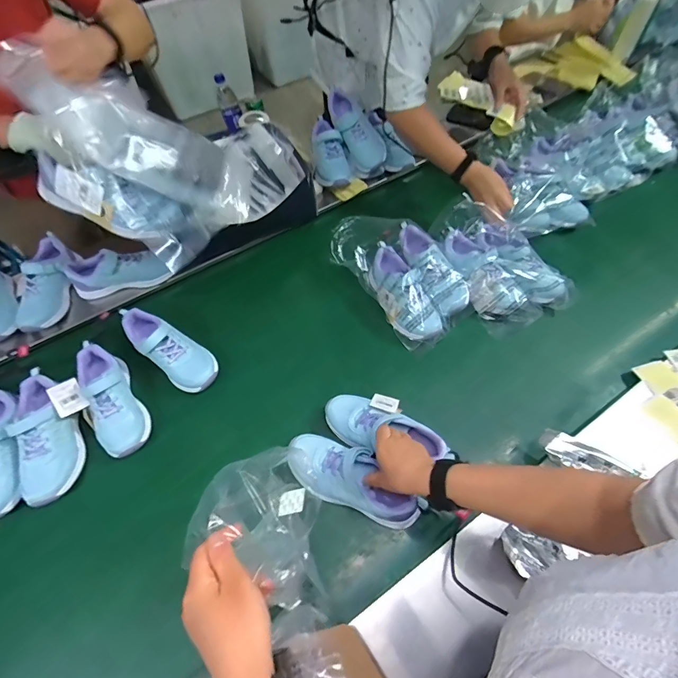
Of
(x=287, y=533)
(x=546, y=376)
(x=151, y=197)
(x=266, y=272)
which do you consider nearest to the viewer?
(x=287, y=533)

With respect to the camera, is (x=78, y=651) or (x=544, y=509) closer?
(x=544, y=509)

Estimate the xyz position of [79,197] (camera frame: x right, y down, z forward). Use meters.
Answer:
(-0.419, -0.229, 0.611)

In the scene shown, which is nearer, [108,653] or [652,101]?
[108,653]

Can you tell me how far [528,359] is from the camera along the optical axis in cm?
78.6

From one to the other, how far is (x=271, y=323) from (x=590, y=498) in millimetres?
663

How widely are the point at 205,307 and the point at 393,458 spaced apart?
57.3 centimetres

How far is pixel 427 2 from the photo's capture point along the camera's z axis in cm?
78.9

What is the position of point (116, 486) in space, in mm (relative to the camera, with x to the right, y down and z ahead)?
(-413, 274, 704)

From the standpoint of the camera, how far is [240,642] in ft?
0.91

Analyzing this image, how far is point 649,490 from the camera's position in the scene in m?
0.29

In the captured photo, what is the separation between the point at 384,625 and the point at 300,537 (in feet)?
2.59

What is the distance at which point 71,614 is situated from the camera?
591mm

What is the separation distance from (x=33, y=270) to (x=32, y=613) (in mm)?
647

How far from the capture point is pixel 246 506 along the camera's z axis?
0.56 metres

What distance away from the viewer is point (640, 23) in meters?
1.60

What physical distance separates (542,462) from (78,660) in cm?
78.9

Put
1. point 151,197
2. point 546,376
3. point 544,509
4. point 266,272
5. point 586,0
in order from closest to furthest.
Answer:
point 544,509
point 151,197
point 546,376
point 266,272
point 586,0

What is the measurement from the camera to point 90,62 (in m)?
0.59

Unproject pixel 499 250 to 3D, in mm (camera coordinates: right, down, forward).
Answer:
(354, -194, 833)

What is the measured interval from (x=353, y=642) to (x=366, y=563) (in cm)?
12.3

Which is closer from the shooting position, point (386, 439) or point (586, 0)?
point (386, 439)

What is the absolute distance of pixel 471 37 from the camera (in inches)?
44.72
